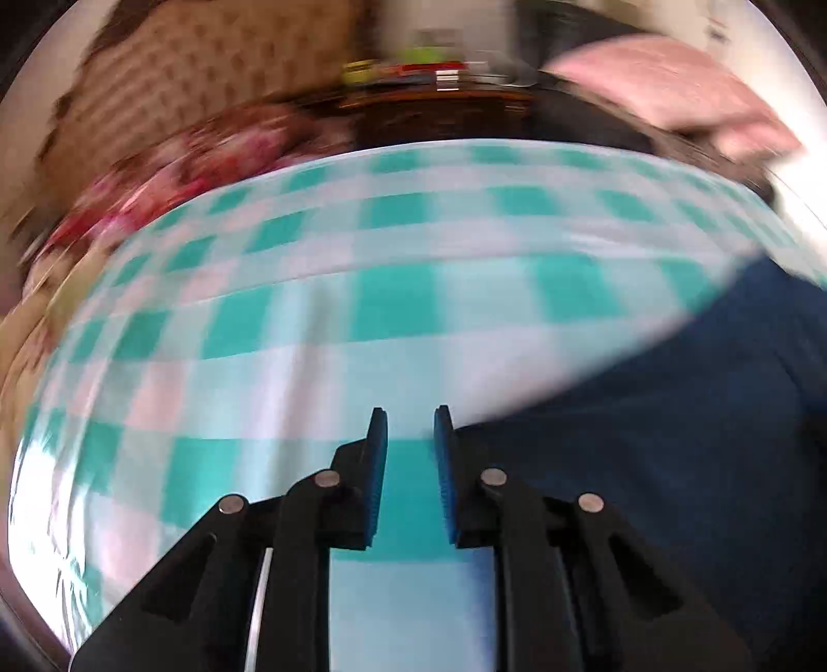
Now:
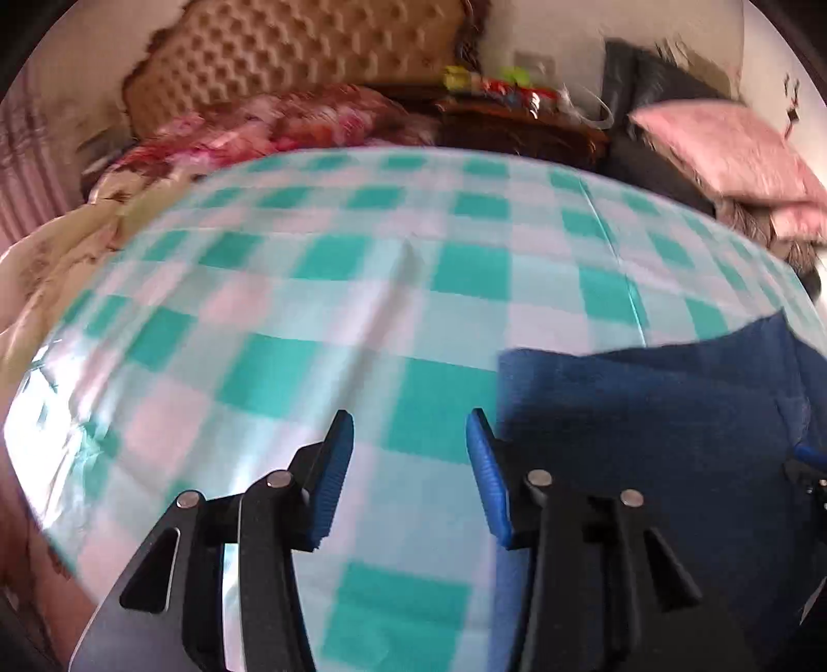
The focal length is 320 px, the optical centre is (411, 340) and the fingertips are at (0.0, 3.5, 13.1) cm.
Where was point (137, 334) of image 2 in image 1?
[79, 453]
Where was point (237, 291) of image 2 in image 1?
[154, 387]
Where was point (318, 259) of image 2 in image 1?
[225, 329]
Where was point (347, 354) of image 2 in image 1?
[271, 448]
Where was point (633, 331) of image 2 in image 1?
[605, 325]
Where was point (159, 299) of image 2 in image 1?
[89, 409]
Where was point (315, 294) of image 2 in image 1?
[227, 376]
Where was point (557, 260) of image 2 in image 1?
[498, 257]
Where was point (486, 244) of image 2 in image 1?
[410, 259]
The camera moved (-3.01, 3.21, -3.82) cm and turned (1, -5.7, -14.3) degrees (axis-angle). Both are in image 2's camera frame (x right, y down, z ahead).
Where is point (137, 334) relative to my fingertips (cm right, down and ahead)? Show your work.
Same point in image 1: (79, 453)
Lens distortion: too large to triangulate
Estimated depth ≈ 19.9 cm
Right of the camera ≈ -23.7 cm
Down from the camera ≈ -0.5 cm
From the fingertips = (right, down, depth) - fingertips = (-23.7, -0.5, 19.9) - (0.0, 3.5, 13.1) = (-23.7, -4.0, 6.8) cm
Between the fingers? no
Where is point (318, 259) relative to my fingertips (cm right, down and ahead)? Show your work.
Same point in image 1: (225, 329)
Lens distortion: too large to triangulate
Estimated depth ≈ 25.2 cm
Right of the camera ≈ -7.7 cm
Down from the camera ≈ -6.7 cm
From the fingertips = (right, down, depth) - fingertips = (-7.7, -6.7, 25.2) - (0.0, 3.5, 13.1) = (-7.7, -10.2, 12.1) cm
Between the fingers? no
